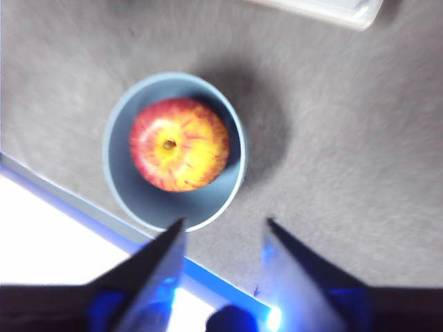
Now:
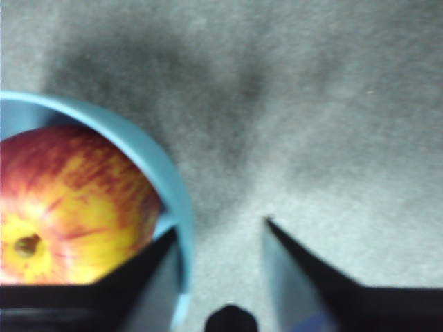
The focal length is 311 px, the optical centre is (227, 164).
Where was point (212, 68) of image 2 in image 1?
[270, 85]
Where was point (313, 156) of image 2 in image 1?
[323, 136]
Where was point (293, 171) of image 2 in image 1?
[311, 145]
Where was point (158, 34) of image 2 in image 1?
[244, 67]
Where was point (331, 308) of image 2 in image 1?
on the gripper
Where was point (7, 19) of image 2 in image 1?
[169, 57]
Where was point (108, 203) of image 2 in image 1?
[210, 129]
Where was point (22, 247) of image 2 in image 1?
[167, 143]
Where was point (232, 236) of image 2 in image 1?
[269, 188]
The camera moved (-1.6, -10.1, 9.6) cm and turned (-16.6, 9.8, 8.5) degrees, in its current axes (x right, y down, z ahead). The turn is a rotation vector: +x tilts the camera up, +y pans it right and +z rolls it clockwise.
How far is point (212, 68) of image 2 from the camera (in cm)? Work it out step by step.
In image 1: (270, 85)
Lens distortion: small
With the camera's turn undone = (270, 85) rotated by (16.6, -9.8, -8.5) degrees = (198, -23)
Disparity in y = -23 − 68 = -91 px
Pixels from centre = -23 − 164 = -187 px
Depth = (focal length × move down − pixels from centre × move ahead) ÷ disparity = (311 × (-10.1) − (-187) × 9.6) ÷ (-91) = (-3141.1 − (-1795.2)) ÷ (-91) = -1345.9 ÷ (-91) = 14.8 cm
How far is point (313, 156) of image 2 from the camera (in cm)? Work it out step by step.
In image 1: (323, 136)
Lens distortion: small
With the camera's turn undone = (323, 136) rotated by (16.6, -9.8, -8.5) degrees = (260, 32)
Disparity in y = 32 − 156 = -124 px
Pixels from centre = 32 − 164 = -132 px
Depth = (focal length × move down − pixels from centre × move ahead) ÷ disparity = (311 × (-10.1) − (-132) × 9.6) ÷ (-124) = (-3141.1 − (-1267.2)) ÷ (-124) = -1873.9 ÷ (-124) = 15.1 cm
